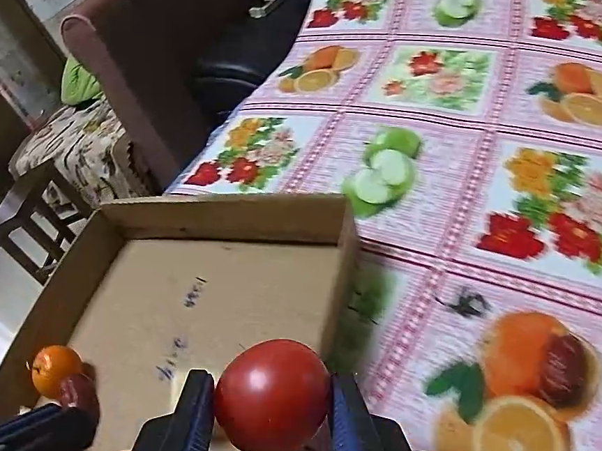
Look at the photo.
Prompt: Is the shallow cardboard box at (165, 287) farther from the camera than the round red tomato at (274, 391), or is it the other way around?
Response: shallow cardboard box

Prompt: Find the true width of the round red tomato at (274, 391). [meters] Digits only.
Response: 0.032

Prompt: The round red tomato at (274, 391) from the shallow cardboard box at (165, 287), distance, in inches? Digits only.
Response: 7.5

